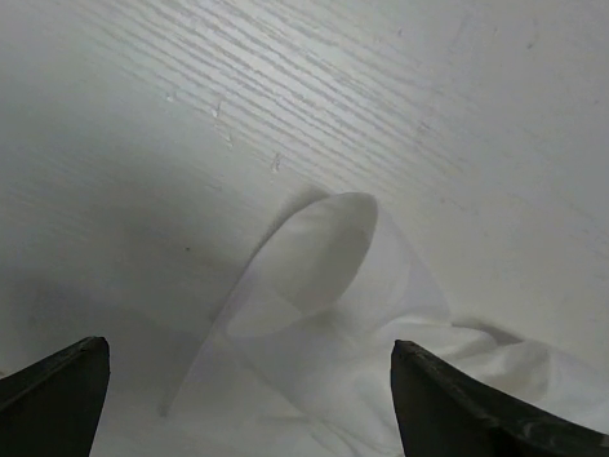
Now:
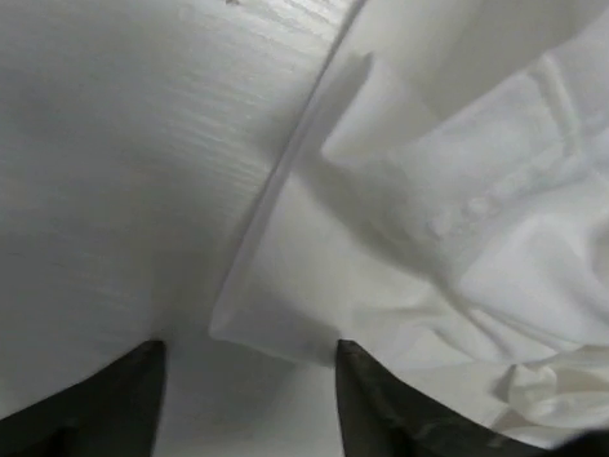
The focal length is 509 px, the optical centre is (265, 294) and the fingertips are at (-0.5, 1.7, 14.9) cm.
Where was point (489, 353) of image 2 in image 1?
[348, 454]
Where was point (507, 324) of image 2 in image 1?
[353, 436]
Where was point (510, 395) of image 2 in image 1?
out of view
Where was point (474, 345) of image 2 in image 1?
[337, 447]
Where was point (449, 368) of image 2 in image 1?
out of view
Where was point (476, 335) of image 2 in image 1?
[337, 440]
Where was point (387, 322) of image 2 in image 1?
[278, 425]
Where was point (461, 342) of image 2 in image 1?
[329, 444]
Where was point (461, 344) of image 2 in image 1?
[329, 445]
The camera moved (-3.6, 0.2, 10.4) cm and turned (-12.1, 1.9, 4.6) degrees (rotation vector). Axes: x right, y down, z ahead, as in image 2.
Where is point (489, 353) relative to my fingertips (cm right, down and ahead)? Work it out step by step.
Same point in image 1: (348, 454)
Lens distortion: small
Corrected for the turn = (348, 454) rotated by (12.1, -1.9, -4.6) degrees = (335, 335)
Parallax in x = 335 − 489 = -154 px
Pixels from centre = 335 − 265 = 70 px
Depth = (focal length × move right − pixels from centre × move ahead) ÷ parallax = (509 × (-3.6) − 70 × 10.4) ÷ (-154) = (-1832.4 − 728) ÷ (-154) = -2560.4 ÷ (-154) = 16.6 cm
Right of the camera = (x − centre x) × depth ÷ focal length = (489 − 265) × 16.6 ÷ 509 = 7.3 cm
Down from the camera = (y − centre y) × depth ÷ focal length = (353 − 294) × 16.6 ÷ 509 = 1.9 cm
Offset = (right, down, depth) − fingertips = (7.3, 1.9, 16.6) − (-0.5, 1.7, 14.9) = (7.8, 0.2, 1.7) cm
Between the fingers? no
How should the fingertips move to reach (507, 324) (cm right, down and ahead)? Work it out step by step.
Same point in image 1: (353, 436)
Lens distortion: small
Corrected for the turn = (353, 436) rotated by (12.1, -1.9, -4.6) degrees = (339, 318)
Parallax in x = 339 − 507 = -168 px
Pixels from centre = 339 − 265 = 74 px
Depth = (focal length × move right − pixels from centre × move ahead) ÷ parallax = (509 × (-3.6) − 74 × 10.4) ÷ (-168) = (-1832.4 − 769.6) ÷ (-168) = -2602 ÷ (-168) = 15.5 cm
Right of the camera = (x − centre x) × depth ÷ focal length = (507 − 265) × 15.5 ÷ 509 = 7.4 cm
Down from the camera = (y − centre y) × depth ÷ focal length = (324 − 294) × 15.5 ÷ 509 = 0.9 cm
Offset = (right, down, depth) − fingertips = (7.4, 0.9, 15.5) − (-0.5, 1.7, 14.9) = (7.9, -0.8, 0.6) cm
Between the fingers? no
